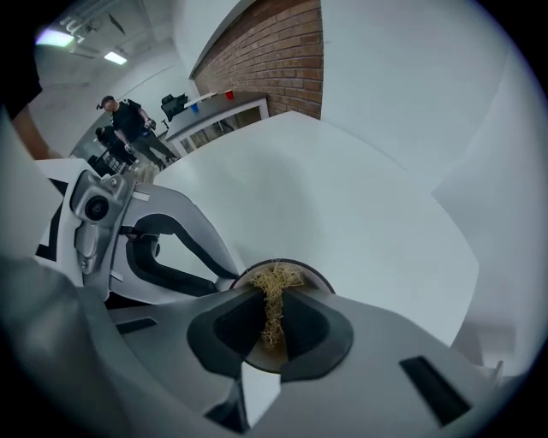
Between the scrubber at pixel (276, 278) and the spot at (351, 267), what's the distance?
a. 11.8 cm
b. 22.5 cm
a. 11.8 cm
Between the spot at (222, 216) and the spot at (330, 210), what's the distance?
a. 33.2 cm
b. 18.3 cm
b. 18.3 cm
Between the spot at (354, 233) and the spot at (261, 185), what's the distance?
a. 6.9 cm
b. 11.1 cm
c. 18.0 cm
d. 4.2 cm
c. 18.0 cm
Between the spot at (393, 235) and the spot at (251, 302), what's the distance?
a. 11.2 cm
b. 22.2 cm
b. 22.2 cm
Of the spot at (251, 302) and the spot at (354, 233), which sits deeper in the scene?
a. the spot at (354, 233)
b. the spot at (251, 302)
a. the spot at (354, 233)
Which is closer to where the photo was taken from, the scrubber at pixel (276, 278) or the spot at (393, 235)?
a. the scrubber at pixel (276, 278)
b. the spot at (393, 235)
a. the scrubber at pixel (276, 278)
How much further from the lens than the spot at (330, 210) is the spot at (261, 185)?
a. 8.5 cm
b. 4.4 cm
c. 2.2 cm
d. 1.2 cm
b. 4.4 cm
